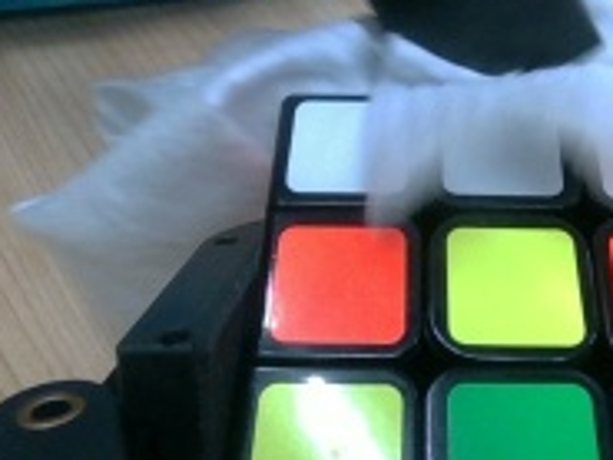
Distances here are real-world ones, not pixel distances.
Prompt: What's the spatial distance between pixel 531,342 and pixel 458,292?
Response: roughly 0.4 inches

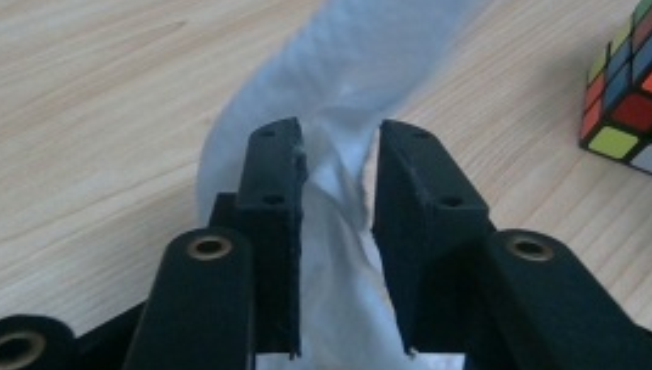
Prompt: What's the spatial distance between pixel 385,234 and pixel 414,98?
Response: roughly 5.8 inches

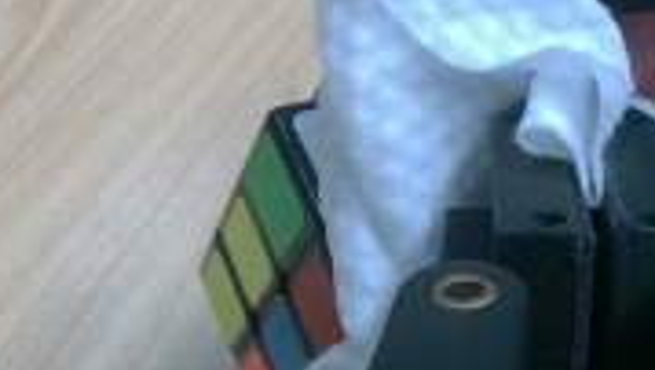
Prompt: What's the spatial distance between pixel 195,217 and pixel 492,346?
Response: roughly 7.2 inches

